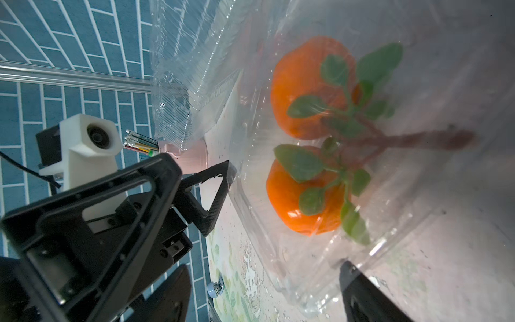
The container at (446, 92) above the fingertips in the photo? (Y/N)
Y

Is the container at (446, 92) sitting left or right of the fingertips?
right

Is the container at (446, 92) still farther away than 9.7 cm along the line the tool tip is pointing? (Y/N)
N

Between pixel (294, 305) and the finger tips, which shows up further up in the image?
the finger tips

